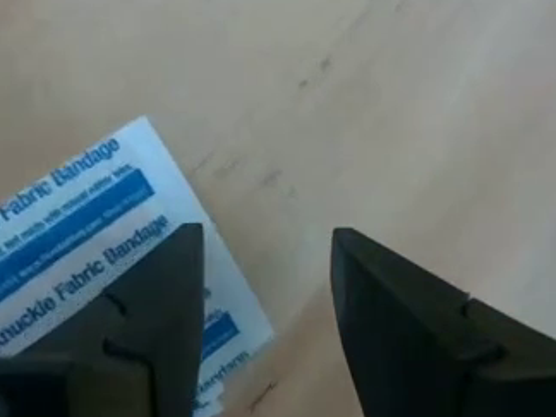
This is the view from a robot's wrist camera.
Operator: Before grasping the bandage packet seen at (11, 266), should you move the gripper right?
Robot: no
